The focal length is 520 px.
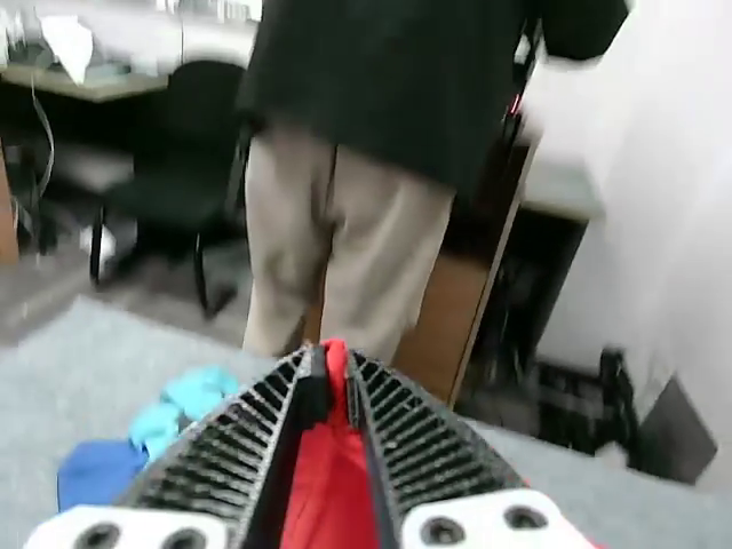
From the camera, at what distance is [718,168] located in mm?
1141

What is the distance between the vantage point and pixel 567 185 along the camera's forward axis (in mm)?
1398

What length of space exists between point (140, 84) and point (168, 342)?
1741 mm

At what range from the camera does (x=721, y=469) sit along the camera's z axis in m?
1.078

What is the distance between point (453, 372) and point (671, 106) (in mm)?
808

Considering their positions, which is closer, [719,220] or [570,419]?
[719,220]

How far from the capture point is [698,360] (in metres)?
1.206

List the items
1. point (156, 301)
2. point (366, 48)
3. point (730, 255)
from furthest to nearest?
point (156, 301) → point (730, 255) → point (366, 48)

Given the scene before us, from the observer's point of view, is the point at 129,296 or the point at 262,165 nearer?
the point at 262,165

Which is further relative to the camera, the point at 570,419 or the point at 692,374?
the point at 570,419

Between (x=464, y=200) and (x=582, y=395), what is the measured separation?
118.5 centimetres

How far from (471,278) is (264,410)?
1.063 m

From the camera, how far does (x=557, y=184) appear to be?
1393 mm

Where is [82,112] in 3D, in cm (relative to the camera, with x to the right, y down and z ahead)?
(-120.0, -69.1, 232.0)

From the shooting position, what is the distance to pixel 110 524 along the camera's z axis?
0.071 m

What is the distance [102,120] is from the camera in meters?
2.318

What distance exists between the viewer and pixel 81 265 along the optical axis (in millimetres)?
2221

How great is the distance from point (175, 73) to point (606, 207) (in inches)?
67.23

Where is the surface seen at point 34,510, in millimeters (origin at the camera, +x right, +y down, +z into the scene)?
(-294, 224, 480)

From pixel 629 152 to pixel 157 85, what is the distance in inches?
70.15

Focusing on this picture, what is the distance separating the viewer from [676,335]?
4.278 ft

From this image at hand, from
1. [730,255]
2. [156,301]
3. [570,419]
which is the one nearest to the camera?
[730,255]

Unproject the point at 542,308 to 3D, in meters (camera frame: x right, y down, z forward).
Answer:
(0.561, 0.118, 1.543)
